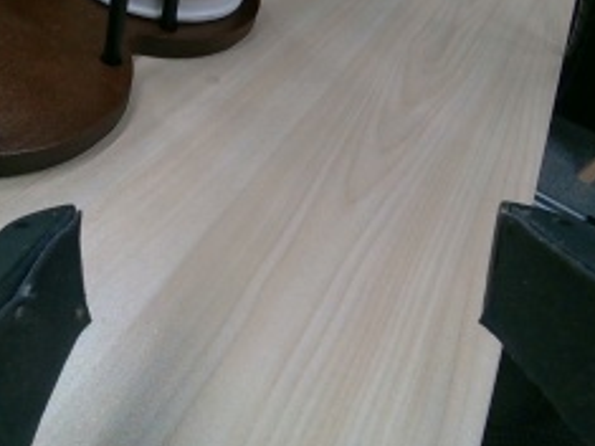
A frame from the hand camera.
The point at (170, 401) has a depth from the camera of 15 cm.
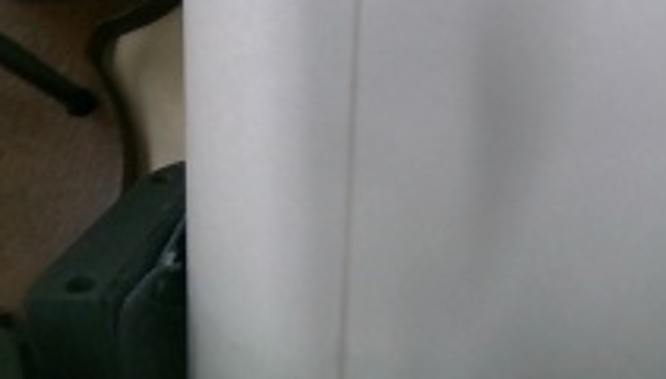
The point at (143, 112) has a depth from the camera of 22 cm.
